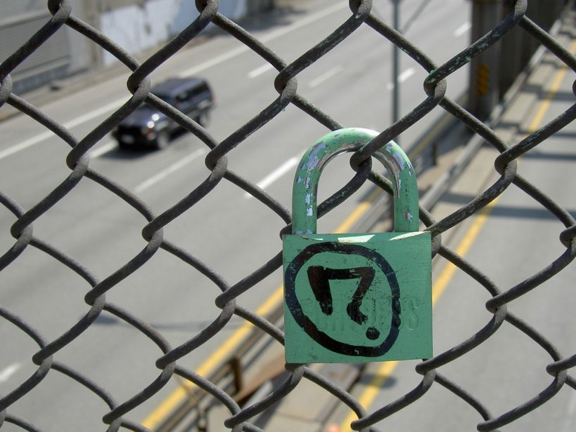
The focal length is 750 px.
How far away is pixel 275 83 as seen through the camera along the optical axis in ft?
5.42

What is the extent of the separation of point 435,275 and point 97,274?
6098 millimetres

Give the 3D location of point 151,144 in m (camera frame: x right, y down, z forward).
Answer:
(-3.69, -1.95, 20.32)

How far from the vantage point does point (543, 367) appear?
1059 centimetres

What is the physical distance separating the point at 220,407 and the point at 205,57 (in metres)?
21.9

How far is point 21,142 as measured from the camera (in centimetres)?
2141

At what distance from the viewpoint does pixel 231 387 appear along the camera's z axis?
31.8 feet

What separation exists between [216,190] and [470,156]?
20.2ft

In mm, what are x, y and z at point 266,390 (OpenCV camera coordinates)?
(-246, 2037, 8736)

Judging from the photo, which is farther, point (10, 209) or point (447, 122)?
point (447, 122)

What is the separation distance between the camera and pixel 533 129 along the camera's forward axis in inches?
791

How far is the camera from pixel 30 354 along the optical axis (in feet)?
38.2

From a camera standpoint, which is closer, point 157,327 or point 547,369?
point 547,369

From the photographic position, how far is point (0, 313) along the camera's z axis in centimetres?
204

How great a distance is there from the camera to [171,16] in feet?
94.2

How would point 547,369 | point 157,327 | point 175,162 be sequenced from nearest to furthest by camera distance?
point 547,369 → point 157,327 → point 175,162

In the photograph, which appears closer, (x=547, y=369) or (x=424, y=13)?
(x=547, y=369)

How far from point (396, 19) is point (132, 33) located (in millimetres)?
15419

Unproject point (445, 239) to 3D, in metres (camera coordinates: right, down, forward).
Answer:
(3.01, 0.45, 14.33)

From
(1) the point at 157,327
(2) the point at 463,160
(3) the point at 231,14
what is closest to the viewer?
(1) the point at 157,327

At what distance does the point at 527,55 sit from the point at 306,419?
922 inches

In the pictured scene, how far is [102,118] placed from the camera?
2252cm

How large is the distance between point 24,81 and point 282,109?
2468cm
